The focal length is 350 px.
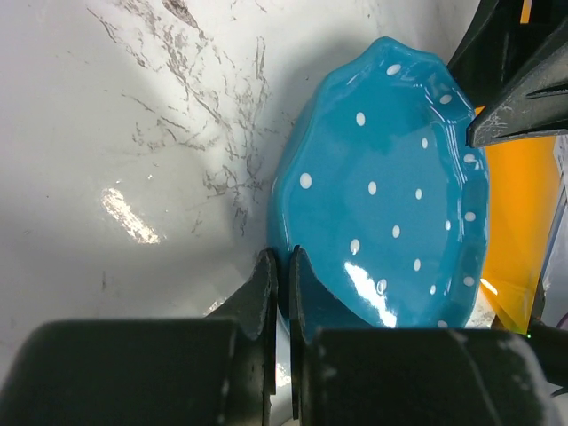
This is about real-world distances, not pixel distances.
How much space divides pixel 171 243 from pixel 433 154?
18.4 centimetres

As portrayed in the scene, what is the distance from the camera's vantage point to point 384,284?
205mm

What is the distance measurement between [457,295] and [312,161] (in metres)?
0.16

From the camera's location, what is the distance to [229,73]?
0.471 ft

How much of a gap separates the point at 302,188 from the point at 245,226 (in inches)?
1.25

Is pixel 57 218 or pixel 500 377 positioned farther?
pixel 57 218

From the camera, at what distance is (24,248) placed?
0.330 ft

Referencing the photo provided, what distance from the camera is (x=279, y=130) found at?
6.40 inches

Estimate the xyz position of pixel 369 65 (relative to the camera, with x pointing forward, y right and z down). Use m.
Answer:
(0.173, 0.040, -0.075)

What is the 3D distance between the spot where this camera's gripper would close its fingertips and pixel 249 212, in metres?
0.03

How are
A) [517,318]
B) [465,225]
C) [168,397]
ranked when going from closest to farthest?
[168,397], [465,225], [517,318]

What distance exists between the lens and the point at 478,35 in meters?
0.22

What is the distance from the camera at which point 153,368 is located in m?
0.03

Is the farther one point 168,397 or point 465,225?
point 465,225

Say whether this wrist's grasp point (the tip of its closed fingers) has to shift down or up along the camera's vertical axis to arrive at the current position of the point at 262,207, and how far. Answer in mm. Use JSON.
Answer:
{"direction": "up", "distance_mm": 22}

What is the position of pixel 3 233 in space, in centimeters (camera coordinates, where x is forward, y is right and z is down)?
(9.7, -8.1, 0.5)

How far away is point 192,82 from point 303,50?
2.59 inches

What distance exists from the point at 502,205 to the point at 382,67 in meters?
0.25

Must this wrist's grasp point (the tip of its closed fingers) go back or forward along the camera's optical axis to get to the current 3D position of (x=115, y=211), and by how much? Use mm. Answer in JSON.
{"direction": "back", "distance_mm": 32}

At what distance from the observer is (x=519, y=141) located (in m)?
0.38

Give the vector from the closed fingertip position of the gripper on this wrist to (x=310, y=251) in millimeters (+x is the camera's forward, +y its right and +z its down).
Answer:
(17, 12, -1)

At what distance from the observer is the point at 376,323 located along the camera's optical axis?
201 millimetres

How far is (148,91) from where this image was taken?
122mm

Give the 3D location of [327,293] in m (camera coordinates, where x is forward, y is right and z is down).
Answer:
(0.095, 0.010, 0.021)

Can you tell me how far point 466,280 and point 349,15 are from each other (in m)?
0.19

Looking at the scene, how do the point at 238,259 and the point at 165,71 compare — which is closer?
the point at 165,71

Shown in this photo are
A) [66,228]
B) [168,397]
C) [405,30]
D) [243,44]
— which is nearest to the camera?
[168,397]
